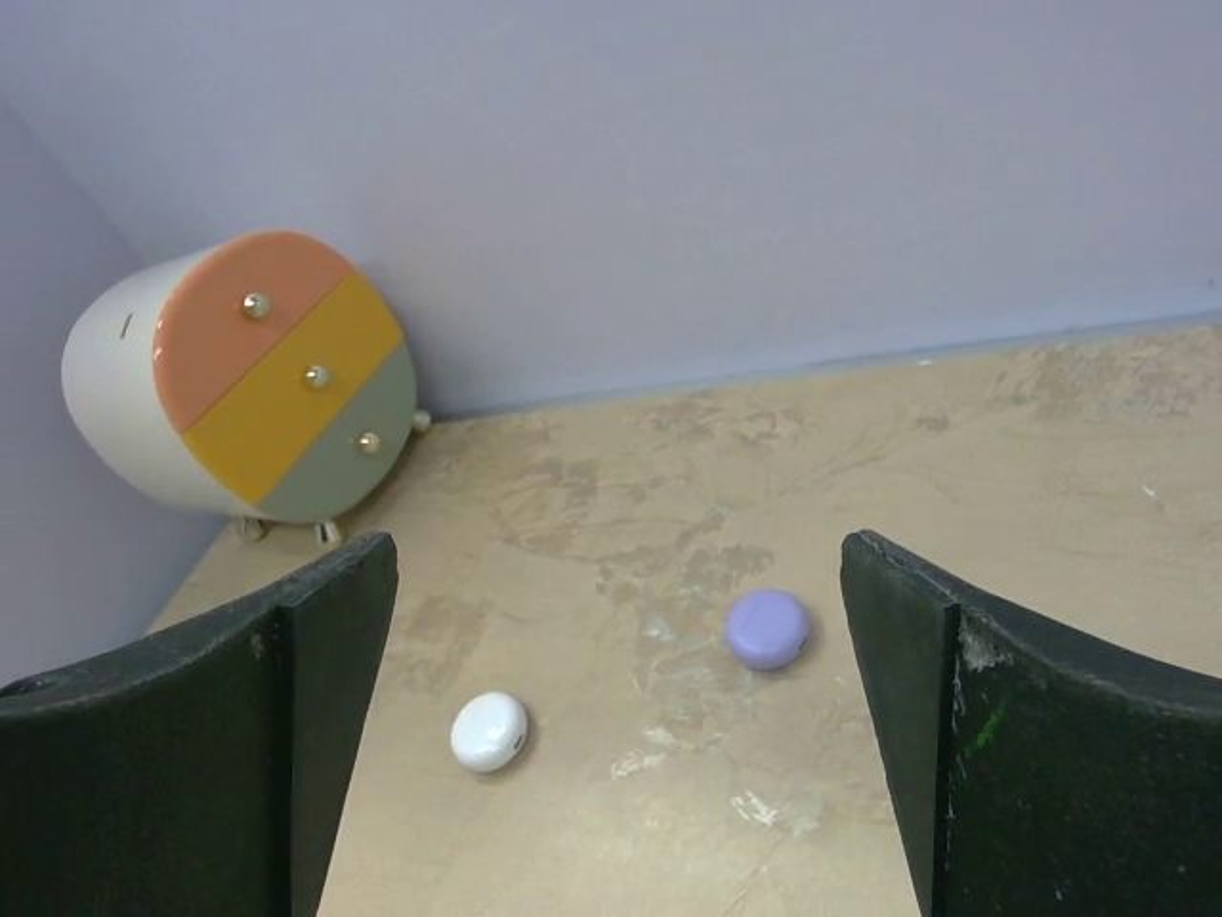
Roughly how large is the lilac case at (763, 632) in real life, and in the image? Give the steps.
Actual size ≈ 4.9 cm
Edges: (738, 658), (797, 599)
Apparent size = √((797 − 738)² + (658 − 599)²) = 83 px
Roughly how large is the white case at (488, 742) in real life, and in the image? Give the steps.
Actual size ≈ 4.8 cm
Edges: (488, 692), (488, 772)
Apparent size = 772 − 692 = 80 px
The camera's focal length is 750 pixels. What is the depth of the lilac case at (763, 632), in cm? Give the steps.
Distance from the camera = focal length × actual size ÷ apparent size = 750 × 4.9 ÷ 83 = 44.3 cm
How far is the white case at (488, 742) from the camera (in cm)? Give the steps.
Distance from the camera = focal length × actual size ÷ apparent size = 750 × 4.8 ÷ 80 = 45.0 cm
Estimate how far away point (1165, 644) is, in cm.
36.5
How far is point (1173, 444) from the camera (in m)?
0.44
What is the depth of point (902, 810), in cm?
11.9
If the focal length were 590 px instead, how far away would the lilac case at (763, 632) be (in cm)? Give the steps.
Distance from the camera = focal length × actual size ÷ apparent size = 590 × 4.9 ÷ 83 = 34.8 cm
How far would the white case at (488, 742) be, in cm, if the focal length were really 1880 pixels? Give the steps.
Distance from the camera = focal length × actual size ÷ apparent size = 1880 × 4.8 ÷ 80 = 112.8 cm
